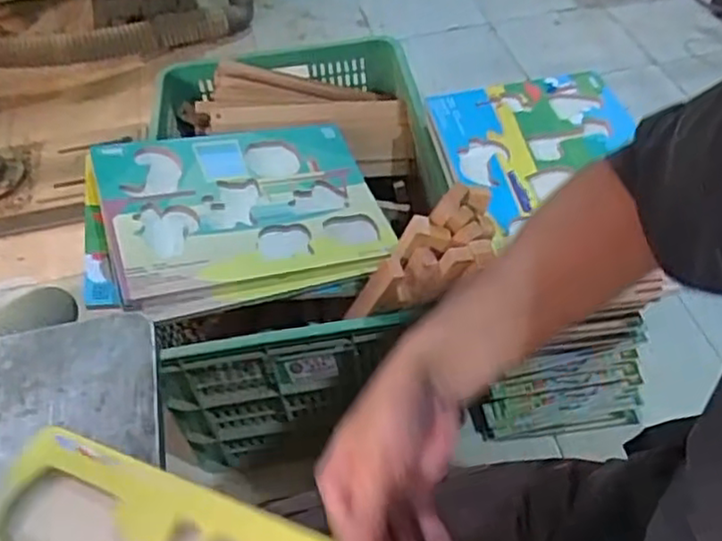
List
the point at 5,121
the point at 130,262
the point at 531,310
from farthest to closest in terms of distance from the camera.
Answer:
the point at 5,121 > the point at 130,262 > the point at 531,310

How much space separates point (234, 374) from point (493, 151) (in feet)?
1.399

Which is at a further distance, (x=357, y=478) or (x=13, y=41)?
(x=13, y=41)

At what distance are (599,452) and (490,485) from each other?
544 millimetres

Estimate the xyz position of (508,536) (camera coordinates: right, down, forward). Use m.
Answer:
(0.107, 0.193, 0.495)

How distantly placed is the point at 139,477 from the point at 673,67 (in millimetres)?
1602

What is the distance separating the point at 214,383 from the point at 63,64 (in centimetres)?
120.1

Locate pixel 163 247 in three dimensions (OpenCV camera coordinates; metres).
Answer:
(-0.235, -0.027, 0.814)

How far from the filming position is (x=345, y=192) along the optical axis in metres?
0.941

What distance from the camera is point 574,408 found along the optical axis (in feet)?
3.179

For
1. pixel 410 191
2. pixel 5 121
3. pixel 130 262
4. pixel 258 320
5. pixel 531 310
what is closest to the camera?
pixel 531 310

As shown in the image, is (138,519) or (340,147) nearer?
(138,519)

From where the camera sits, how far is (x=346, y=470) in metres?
0.397

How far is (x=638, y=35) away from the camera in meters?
1.625

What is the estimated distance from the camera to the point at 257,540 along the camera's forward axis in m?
0.381

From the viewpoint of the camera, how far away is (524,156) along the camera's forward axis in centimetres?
86.0

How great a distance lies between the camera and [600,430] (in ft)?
3.240

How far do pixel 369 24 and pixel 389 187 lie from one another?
899mm

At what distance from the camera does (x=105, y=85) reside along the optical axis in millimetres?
1676

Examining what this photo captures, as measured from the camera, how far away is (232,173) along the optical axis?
911 mm

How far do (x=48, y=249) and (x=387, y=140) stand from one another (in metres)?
0.716

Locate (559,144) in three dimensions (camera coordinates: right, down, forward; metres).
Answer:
(0.252, -0.161, 0.867)

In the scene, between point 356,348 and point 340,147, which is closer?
point 356,348
